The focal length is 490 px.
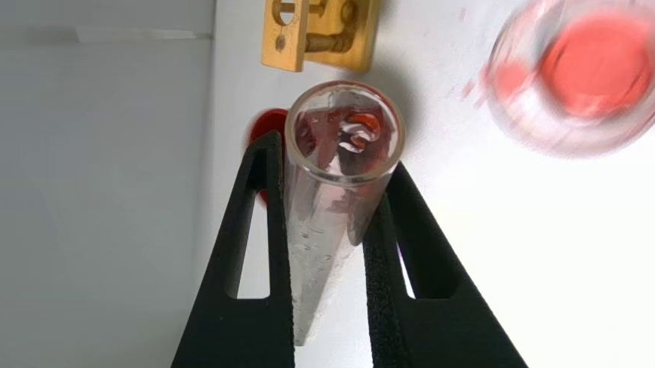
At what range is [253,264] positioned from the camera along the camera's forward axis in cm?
55.4

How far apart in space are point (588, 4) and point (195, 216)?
46.9cm

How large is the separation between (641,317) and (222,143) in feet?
1.34

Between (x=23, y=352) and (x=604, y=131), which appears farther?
(x=23, y=352)

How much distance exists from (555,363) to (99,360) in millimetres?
496

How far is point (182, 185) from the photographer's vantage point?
0.57 meters

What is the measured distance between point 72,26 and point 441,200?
0.35 m

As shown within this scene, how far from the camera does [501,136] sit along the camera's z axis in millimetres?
337

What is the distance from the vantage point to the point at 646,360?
31.2cm

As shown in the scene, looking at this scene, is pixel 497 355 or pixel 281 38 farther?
pixel 281 38

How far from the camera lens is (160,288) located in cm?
60.3

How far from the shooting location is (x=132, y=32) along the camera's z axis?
0.45 m

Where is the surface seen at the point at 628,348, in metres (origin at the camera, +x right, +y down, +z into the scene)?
(0.181, 0.099, 0.317)

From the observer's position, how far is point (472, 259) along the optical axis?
371mm

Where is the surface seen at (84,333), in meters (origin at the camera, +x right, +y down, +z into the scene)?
(-0.282, 0.174, 0.542)

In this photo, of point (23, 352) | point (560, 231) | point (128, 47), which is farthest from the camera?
point (23, 352)

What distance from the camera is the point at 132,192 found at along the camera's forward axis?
519mm

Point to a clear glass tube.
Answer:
[336, 200]
